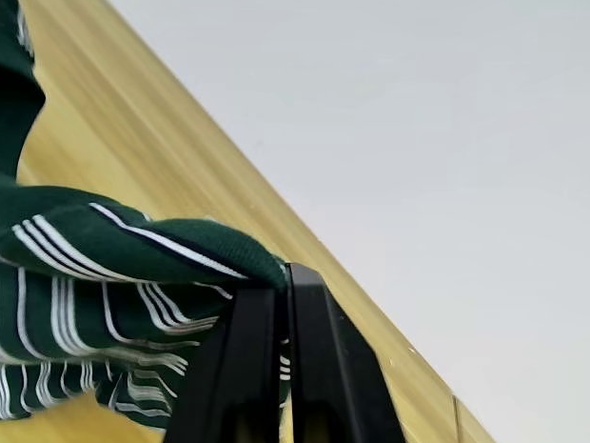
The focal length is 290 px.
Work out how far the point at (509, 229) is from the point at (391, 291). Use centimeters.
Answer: about 21.7 centimetres
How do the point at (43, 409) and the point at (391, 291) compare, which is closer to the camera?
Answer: the point at (43, 409)
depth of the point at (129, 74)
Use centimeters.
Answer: about 57.0 centimetres
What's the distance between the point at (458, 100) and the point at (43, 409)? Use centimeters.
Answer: about 57.9 centimetres
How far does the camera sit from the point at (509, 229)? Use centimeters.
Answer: about 45.2 centimetres
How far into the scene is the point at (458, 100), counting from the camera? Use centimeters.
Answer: about 43.9 centimetres
